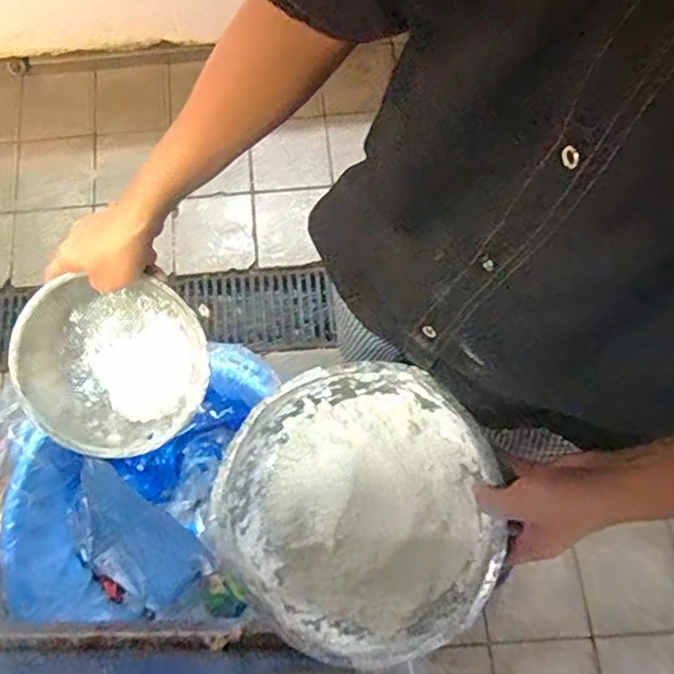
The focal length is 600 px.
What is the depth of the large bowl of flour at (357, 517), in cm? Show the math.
Edges: (361, 361), (361, 672)
Real size ≈ 30.5 cm
Size in the image = 672 - 361 = 311 px
Distance = focal length * real size / size in the image = 600 * 30.5 / 311 = 58.8 cm
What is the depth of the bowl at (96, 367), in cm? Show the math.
Edges: (7, 367), (210, 367)
Real size ≈ 21.2 cm
Size in the image = 210 - 7 = 203 px
Distance = focal length * real size / size in the image = 600 * 21.2 / 203 = 62.7 cm
